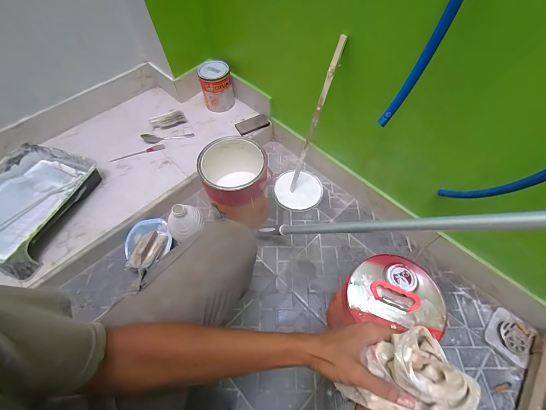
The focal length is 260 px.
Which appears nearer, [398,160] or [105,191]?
[398,160]

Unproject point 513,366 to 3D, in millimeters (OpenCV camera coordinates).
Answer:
(568, 382, 621)

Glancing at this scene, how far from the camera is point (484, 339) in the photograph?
0.653m

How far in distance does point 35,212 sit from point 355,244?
91.5cm

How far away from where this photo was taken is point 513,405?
0.582 meters

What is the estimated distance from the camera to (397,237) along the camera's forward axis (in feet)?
2.645

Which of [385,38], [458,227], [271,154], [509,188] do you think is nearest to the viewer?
[458,227]

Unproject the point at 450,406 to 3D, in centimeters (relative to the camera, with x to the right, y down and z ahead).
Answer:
(18.4, 21.0, 27.4)

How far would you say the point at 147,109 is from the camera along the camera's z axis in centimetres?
100.2

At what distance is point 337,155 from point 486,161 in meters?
0.365

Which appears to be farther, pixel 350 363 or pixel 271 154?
pixel 271 154

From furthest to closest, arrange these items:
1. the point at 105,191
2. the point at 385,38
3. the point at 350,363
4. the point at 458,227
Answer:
1. the point at 105,191
2. the point at 385,38
3. the point at 458,227
4. the point at 350,363

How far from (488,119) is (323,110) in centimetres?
36.6

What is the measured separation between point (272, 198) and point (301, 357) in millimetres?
577

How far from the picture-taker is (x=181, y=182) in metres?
0.817

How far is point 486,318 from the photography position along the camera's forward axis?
0.680 m

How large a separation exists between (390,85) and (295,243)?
491mm

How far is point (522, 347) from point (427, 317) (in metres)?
0.403

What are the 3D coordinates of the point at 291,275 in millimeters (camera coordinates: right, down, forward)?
(51, 198, 738)

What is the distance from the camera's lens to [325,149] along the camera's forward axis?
81.9cm

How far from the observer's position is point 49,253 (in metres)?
0.694

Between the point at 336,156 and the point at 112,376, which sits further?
the point at 336,156

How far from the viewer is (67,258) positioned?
0.694 meters
